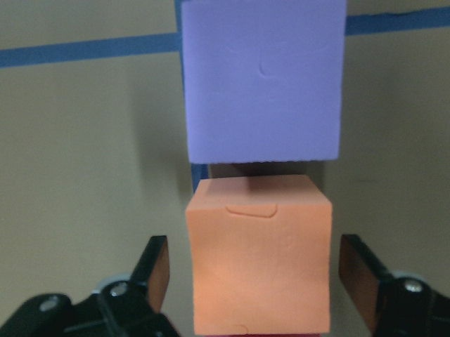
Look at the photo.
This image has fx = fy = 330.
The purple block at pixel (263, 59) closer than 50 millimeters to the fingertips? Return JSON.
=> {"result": false}
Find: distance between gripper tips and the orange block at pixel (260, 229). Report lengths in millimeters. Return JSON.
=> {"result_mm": 23}
